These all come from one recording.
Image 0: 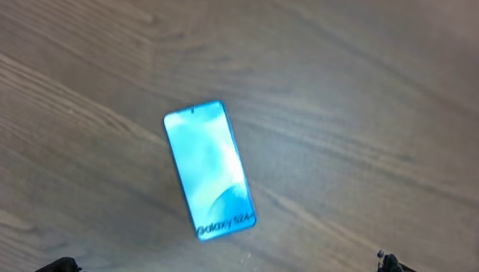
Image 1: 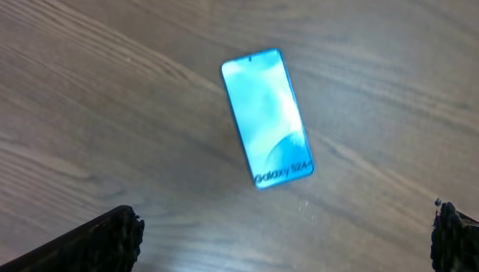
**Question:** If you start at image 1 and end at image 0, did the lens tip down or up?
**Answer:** up

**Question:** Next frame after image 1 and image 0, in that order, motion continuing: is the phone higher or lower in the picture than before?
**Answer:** lower

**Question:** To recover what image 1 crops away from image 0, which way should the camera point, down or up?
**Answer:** up

